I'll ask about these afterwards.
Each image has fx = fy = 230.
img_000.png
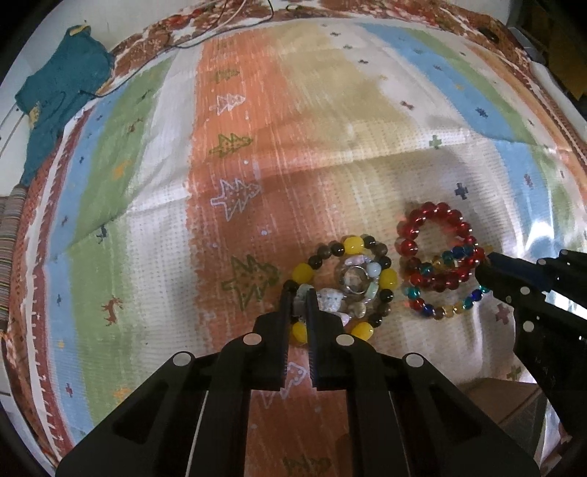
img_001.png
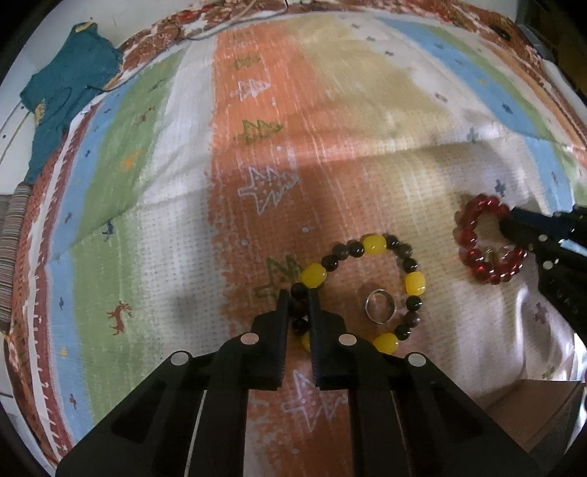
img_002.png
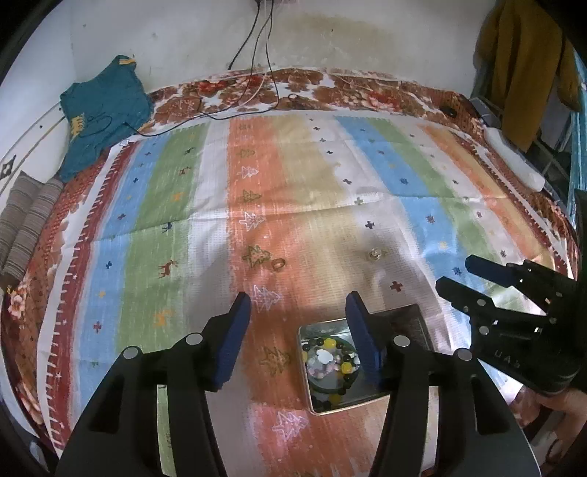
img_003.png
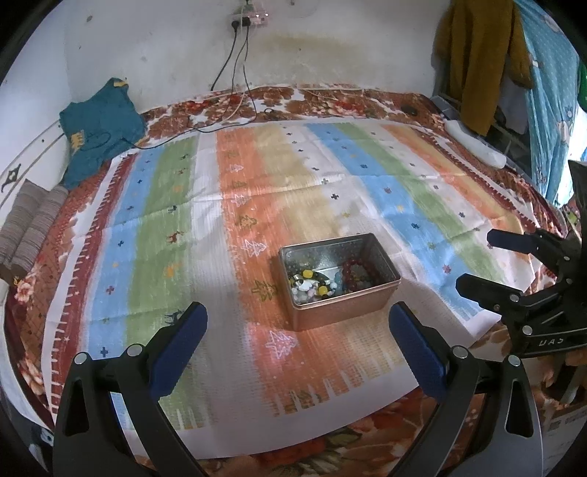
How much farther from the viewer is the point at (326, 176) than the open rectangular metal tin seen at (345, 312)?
0.246 m
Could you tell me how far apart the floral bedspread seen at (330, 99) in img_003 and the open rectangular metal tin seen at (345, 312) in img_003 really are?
0.997 m
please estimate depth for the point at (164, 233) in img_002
0.330 m
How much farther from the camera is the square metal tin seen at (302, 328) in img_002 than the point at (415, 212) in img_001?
0.073 m
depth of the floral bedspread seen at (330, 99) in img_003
0.907 m
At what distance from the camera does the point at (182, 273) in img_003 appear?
0.320 m
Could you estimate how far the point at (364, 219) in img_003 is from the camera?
0.428 m
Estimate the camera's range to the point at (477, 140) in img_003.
0.773 m
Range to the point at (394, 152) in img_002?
0.525 m
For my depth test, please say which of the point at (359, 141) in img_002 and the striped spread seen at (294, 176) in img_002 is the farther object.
the point at (359, 141) in img_002
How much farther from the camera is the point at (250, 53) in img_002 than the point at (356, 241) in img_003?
0.364 m
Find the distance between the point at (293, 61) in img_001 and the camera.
0.204 m
